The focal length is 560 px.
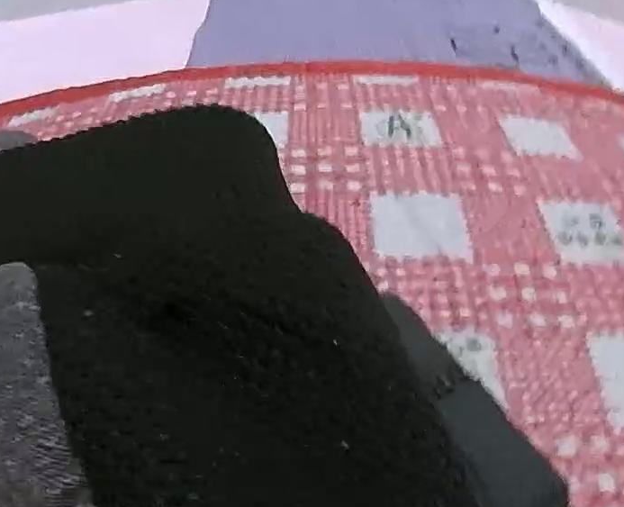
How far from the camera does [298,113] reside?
320 millimetres

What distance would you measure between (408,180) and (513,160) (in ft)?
0.212

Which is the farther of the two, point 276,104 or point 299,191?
point 276,104

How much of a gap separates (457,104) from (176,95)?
17.7cm

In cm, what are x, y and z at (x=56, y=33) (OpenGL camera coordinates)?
(-24.7, 23.9, -49.4)

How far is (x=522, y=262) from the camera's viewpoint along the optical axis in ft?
0.754

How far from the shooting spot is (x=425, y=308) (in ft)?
0.695

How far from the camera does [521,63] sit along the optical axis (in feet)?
1.270

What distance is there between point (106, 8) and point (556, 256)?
0.509 meters

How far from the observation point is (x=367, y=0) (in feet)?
1.573

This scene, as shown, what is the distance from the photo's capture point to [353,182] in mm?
270

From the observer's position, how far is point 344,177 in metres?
0.272

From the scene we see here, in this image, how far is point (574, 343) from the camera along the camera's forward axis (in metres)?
0.198

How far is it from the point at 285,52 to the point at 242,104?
0.279ft

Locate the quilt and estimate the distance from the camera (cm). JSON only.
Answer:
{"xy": [283, 6], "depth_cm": 47.1}

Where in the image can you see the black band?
(266, 411)

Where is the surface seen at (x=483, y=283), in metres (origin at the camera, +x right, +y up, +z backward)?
(0.070, -0.010, -0.221)

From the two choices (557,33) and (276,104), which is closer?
(276,104)

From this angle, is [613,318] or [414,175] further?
[414,175]
